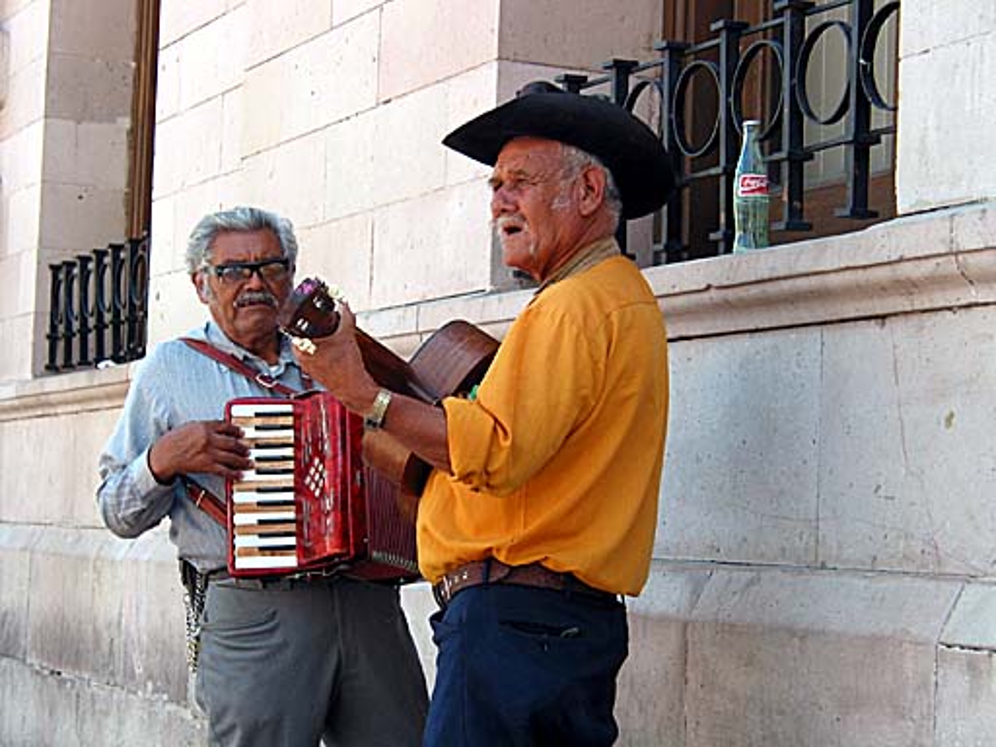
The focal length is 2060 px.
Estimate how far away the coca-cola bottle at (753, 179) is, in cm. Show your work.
Edge pixels: (751, 120), (751, 249)
Actual span ≈ 35.8 cm
Span in pixels = 249 - 120 = 129 px
Depth = focal length · actual span / span in pixels = 2060 · 35.8 / 129 = 571.7 cm
